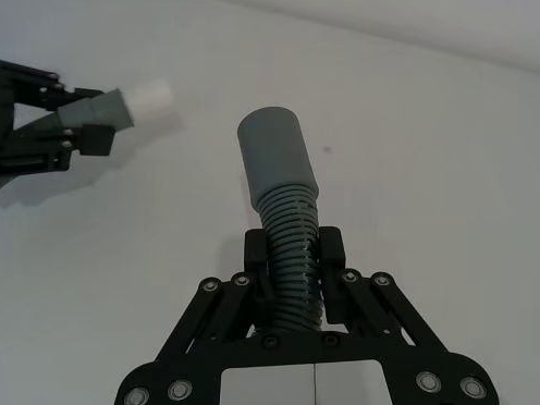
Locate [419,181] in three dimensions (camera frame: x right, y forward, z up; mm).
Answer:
(89, 252, 13)

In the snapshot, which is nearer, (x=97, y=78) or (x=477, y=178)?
(x=477, y=178)

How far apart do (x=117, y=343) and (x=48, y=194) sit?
0.354 ft

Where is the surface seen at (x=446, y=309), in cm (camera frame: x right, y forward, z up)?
(8.6, 20.7, -5.2)

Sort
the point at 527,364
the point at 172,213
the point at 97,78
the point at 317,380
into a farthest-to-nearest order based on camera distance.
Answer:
the point at 97,78, the point at 172,213, the point at 527,364, the point at 317,380

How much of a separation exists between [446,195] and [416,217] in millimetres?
25

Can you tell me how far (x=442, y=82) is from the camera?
0.301 m

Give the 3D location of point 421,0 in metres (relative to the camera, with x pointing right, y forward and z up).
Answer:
(0.122, 0.338, 0.163)

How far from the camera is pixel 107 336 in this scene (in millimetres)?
207

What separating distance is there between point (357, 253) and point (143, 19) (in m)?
0.278

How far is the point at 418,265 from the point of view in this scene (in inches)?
8.70

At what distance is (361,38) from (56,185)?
0.247 m

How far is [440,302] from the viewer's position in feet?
0.687

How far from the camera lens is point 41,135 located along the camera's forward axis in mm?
207

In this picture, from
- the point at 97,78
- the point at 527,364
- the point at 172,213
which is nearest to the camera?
the point at 527,364

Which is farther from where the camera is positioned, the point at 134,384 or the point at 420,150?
the point at 420,150

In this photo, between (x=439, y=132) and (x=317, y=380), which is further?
(x=439, y=132)

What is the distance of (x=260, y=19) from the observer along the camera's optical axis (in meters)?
0.357

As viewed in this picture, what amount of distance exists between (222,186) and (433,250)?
12.4cm

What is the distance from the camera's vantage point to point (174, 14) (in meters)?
0.367

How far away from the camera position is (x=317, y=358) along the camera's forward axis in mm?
113

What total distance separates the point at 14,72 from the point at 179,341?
0.182 meters

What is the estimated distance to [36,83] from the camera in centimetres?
23.1
